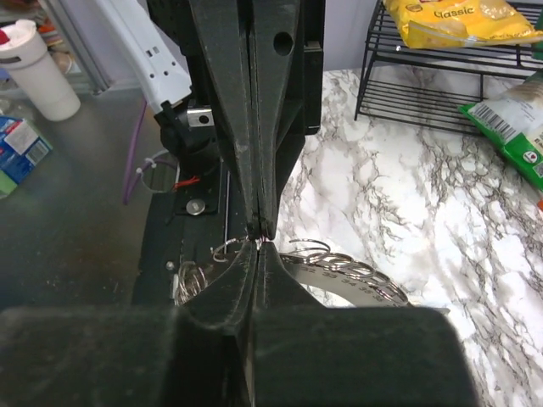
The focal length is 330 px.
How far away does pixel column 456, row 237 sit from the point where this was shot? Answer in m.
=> Around 0.469 m.
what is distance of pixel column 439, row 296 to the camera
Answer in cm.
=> Around 42.4 cm.
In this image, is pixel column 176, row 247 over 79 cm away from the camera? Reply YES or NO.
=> NO.
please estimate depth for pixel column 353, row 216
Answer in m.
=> Around 0.502 m.
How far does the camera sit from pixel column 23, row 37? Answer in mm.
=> Around 564 mm.
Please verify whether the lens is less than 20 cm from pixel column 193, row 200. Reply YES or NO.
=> NO.
